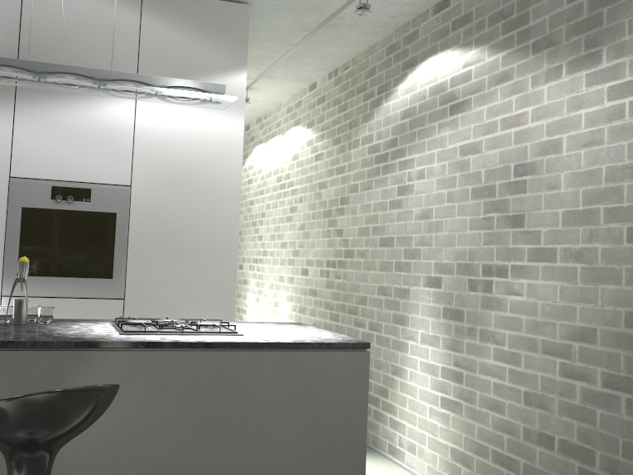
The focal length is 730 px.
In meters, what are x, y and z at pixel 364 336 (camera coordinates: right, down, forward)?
(0.36, 0.74, 5.50)

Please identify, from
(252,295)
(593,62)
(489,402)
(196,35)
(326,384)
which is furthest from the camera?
(252,295)

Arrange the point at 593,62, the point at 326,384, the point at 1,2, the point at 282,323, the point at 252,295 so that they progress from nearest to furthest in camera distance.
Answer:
the point at 326,384 < the point at 593,62 < the point at 282,323 < the point at 1,2 < the point at 252,295

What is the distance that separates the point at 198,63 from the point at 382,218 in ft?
5.57

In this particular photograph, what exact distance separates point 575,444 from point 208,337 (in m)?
1.70

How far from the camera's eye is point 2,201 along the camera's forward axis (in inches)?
168

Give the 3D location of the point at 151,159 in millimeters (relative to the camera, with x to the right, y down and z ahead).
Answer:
(-1033, -491, 4578)

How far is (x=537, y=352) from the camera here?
11.7ft

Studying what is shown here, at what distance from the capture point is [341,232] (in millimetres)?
6043

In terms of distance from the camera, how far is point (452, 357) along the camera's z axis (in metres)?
4.31

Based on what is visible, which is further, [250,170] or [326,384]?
[250,170]

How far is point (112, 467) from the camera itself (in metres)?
2.64

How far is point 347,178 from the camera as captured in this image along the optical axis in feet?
19.6

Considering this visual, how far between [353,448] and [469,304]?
1.48m

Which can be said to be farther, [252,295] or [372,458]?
[252,295]

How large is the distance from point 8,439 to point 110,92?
1.85m

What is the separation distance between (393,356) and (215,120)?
1984mm

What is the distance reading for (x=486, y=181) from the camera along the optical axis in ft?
13.3

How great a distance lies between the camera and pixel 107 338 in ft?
8.97

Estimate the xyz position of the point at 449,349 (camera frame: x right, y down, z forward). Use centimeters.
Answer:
(78, 66, 434)

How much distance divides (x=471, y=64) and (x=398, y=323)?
178 centimetres

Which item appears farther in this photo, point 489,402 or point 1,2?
point 1,2

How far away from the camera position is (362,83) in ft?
19.0
